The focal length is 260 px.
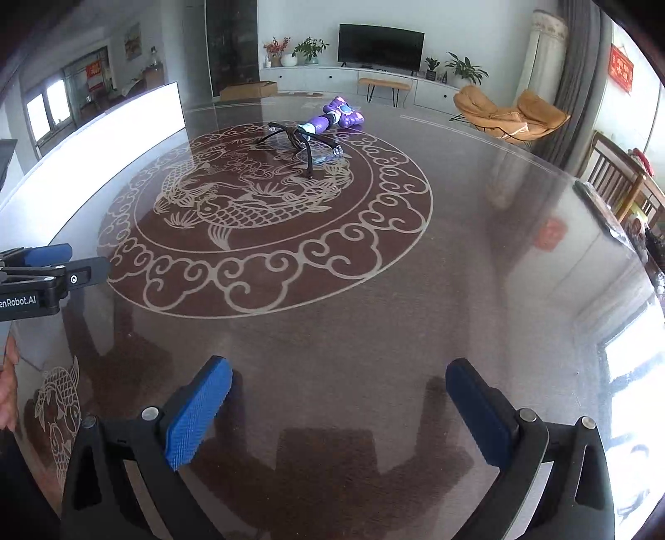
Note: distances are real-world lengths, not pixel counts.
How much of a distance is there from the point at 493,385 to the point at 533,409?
1.33 inches

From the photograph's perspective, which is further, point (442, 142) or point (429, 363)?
point (442, 142)

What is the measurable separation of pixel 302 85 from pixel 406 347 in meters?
3.12

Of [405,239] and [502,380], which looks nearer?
[502,380]

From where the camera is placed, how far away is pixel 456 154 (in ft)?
0.94

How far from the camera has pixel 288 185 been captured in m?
0.21

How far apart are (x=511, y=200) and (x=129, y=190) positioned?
0.45 metres

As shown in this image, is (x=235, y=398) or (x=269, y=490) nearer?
(x=269, y=490)

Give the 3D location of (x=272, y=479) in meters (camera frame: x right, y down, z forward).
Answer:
(-0.028, 0.084, 0.083)

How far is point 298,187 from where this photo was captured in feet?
0.68

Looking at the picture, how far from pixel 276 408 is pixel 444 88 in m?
2.88

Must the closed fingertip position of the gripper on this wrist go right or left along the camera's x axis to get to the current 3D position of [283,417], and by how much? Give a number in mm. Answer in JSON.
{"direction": "left", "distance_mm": 25}

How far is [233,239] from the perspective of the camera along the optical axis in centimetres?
16.6

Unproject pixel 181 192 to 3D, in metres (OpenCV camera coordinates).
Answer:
(-0.154, -0.090, 0.205)

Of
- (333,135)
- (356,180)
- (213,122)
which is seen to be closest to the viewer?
(356,180)

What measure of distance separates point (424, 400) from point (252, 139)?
333 mm

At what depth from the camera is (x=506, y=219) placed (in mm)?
203

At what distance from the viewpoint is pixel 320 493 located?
0.08 meters

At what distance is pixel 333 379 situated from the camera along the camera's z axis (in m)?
0.11

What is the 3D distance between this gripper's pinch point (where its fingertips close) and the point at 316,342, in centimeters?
1.5

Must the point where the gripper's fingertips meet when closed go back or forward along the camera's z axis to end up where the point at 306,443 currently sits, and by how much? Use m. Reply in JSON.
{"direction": "back", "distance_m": 0.035}

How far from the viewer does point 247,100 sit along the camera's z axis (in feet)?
1.49

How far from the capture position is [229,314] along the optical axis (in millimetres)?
131

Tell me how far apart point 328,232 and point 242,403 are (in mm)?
120

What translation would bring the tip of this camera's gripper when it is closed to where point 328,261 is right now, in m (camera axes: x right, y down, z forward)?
(-0.007, -0.050, 0.027)

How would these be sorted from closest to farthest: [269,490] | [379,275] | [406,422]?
[269,490] < [406,422] < [379,275]

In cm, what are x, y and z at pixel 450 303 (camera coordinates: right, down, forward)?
(6.7, 1.1, 14.2)
